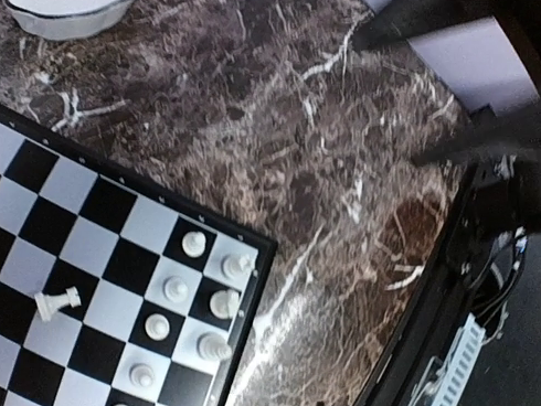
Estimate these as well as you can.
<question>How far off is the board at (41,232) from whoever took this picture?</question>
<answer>22 cm.</answer>
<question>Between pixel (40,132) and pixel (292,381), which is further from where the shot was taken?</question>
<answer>Pixel (292,381).</answer>
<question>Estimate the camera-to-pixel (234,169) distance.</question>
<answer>31 cm.</answer>
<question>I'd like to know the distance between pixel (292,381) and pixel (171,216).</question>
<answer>16 cm.</answer>
